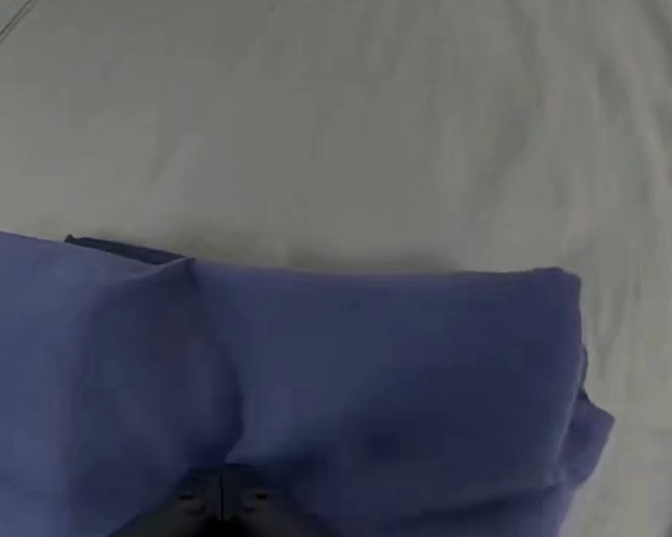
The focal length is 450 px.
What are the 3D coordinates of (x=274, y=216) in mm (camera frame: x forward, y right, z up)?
(160, -22, 19)

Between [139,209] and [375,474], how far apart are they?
13.4 centimetres

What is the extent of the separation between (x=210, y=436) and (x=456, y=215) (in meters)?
0.106

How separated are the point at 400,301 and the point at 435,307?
10 millimetres

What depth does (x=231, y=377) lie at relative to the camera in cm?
12.2

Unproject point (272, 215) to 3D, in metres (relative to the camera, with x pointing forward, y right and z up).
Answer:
(0.160, -0.022, 0.019)

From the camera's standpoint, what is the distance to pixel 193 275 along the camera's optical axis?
0.136 m

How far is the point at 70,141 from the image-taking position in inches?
7.73

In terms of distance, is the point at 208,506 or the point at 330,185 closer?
the point at 208,506

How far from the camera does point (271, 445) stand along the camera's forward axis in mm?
114

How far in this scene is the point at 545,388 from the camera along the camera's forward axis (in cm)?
11.6

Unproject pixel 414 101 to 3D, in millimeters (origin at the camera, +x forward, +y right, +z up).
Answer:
(177, 34, 67)

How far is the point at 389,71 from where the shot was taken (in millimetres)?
186

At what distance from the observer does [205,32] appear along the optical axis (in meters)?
0.219

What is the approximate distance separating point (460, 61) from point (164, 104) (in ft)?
0.453

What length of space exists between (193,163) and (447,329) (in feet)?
0.392

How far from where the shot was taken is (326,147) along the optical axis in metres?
0.171

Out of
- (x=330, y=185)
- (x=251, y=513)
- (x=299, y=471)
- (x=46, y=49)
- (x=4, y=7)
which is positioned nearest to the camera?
(x=251, y=513)

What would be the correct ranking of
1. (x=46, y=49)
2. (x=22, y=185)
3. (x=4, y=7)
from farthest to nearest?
(x=4, y=7) > (x=46, y=49) > (x=22, y=185)

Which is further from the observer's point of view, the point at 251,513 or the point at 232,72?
the point at 232,72

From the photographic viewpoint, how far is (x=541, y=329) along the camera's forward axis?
0.401 ft

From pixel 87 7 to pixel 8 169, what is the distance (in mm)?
162
